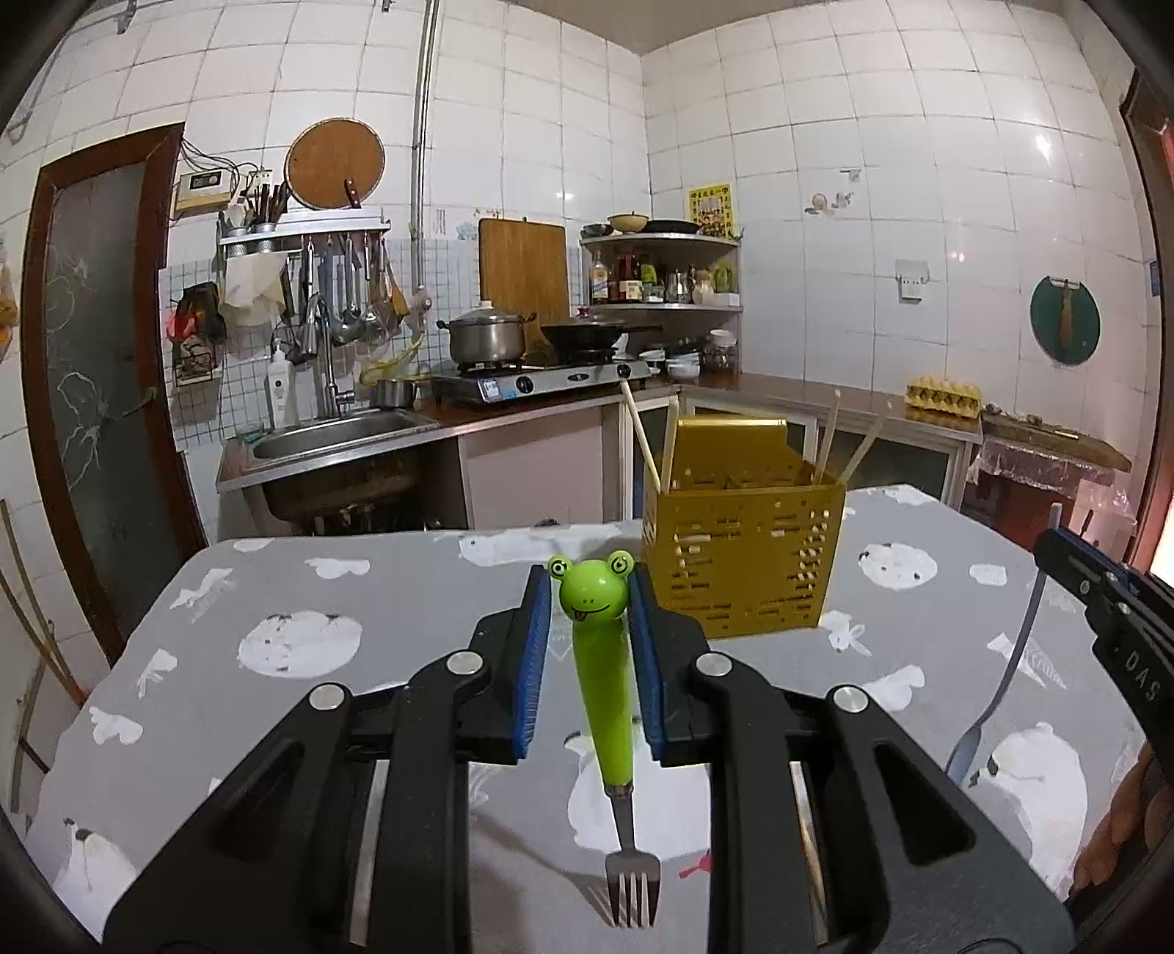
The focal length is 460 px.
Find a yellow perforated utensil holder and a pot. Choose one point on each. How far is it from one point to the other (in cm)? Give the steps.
Yellow perforated utensil holder: at (742, 557), depth ≈ 32.2 cm
Pot: at (487, 340), depth ≈ 133.1 cm
Difference across the image ≈ 62.0 cm
Depth difference = 133.1 - 32.2 = 100.9 cm
Straight-line distance = √(difference across the image² + depth difference²) = √(62.0² + 100.9²) = 118.4 cm
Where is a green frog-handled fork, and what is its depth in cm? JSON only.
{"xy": [600, 682], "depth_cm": 11.4}
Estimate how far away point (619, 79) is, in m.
1.84
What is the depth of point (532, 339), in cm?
181.3
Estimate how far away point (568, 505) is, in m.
1.51
